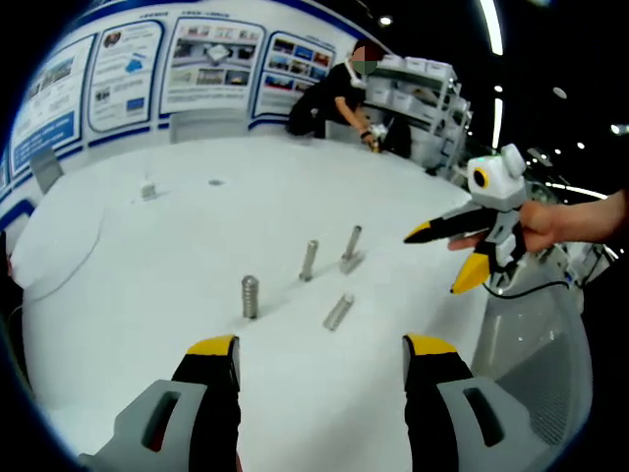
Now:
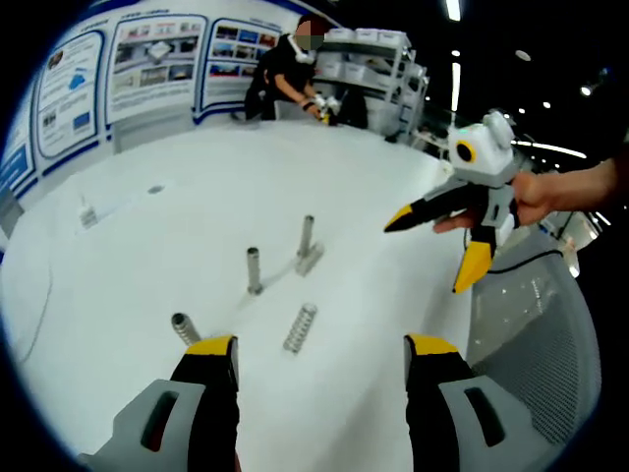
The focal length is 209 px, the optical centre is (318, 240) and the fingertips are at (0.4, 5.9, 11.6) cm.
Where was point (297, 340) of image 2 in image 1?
[335, 321]
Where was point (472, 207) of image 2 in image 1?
[484, 231]
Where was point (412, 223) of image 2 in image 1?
[428, 238]
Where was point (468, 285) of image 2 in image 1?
[466, 290]
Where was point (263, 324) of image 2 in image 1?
[309, 305]
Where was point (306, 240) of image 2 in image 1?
[351, 246]
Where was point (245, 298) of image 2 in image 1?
[296, 282]
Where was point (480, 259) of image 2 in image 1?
[477, 267]
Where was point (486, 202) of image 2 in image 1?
[493, 223]
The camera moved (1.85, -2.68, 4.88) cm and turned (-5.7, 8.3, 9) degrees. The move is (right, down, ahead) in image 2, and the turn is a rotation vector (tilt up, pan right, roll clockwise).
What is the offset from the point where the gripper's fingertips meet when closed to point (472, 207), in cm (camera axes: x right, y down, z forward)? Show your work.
In image 1: (484, 231)
Lens distortion: too large to triangulate
Depth: about 20.8 cm
Right of the camera: about 19.4 cm
Down from the camera: about -4.1 cm
Offset = (right, down, depth) - fingertips = (19.4, -4.1, 20.8) - (0.4, 5.9, 11.6) = (19.0, -10.0, 9.2) cm
Between the fingers? no
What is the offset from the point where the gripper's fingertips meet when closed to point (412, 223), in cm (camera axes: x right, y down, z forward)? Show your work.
In image 1: (428, 238)
Lens distortion: too large to triangulate
Depth: about 24.8 cm
Right of the camera: about 12.1 cm
Down from the camera: about -2.2 cm
Offset = (right, down, depth) - fingertips = (12.1, -2.2, 24.8) - (0.4, 5.9, 11.6) = (11.7, -8.1, 13.2) cm
Between the fingers? no
